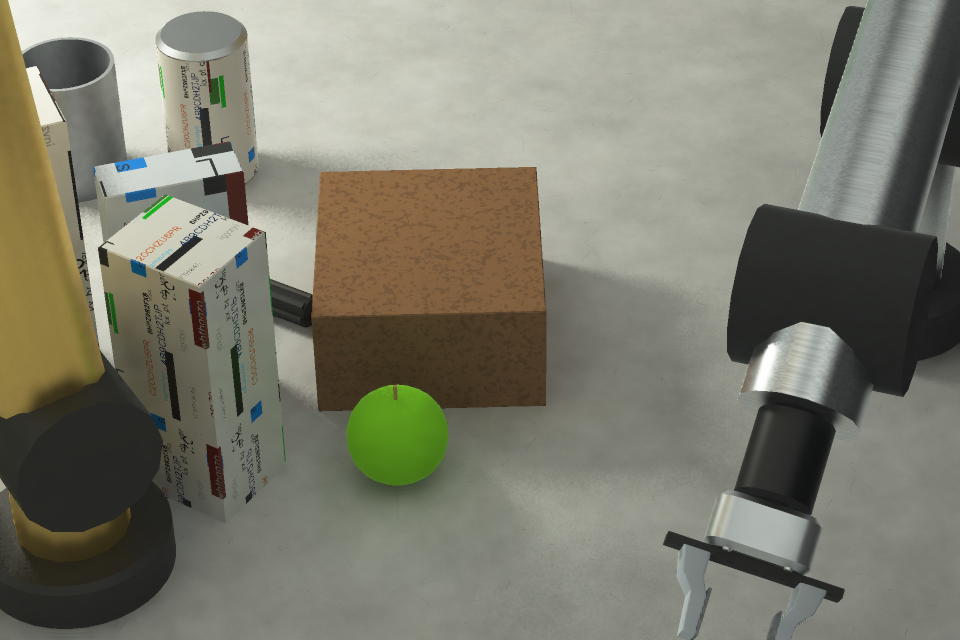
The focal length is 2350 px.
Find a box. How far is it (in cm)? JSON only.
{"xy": [430, 287], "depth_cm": 151.8}
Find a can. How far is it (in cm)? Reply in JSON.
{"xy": [207, 85], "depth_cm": 168.0}
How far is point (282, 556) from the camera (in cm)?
143.7
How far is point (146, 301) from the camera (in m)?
1.382
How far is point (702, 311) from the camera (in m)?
1.623
